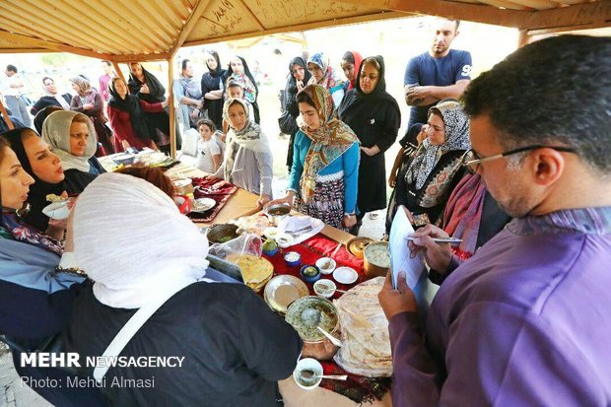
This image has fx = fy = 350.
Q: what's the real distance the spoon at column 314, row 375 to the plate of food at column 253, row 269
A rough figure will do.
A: 0.5 meters.
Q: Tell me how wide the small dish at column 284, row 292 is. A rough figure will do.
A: 0.2 meters.
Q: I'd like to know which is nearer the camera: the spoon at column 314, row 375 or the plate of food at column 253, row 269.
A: The spoon.
